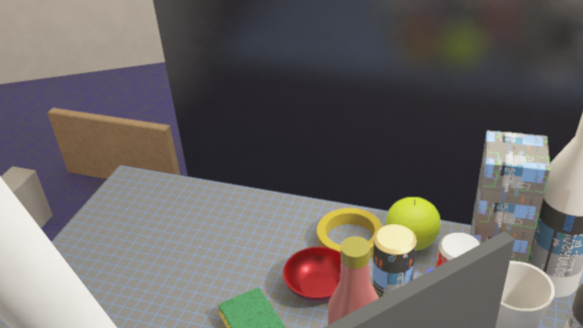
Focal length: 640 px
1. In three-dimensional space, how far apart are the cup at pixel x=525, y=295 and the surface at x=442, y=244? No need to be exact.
141 millimetres
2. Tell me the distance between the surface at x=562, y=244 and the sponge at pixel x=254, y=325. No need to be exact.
415 millimetres
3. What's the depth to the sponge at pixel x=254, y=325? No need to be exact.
838 millimetres
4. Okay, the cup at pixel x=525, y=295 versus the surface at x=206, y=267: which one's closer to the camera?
The cup at pixel x=525, y=295
